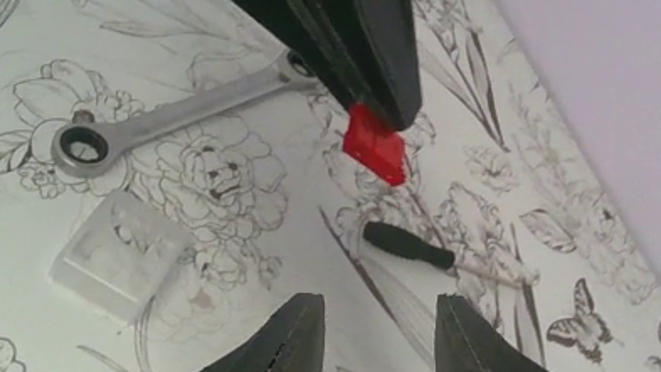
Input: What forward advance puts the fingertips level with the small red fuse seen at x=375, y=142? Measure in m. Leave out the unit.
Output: 0.030
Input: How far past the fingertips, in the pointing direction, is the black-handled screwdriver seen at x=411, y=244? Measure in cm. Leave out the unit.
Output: 21.9
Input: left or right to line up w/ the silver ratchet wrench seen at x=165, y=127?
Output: left
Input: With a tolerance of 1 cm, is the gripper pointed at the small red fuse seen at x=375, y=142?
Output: no
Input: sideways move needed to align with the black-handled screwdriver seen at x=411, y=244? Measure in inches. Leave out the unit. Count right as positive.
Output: +0.8
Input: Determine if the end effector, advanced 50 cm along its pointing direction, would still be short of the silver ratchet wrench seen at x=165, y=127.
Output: no
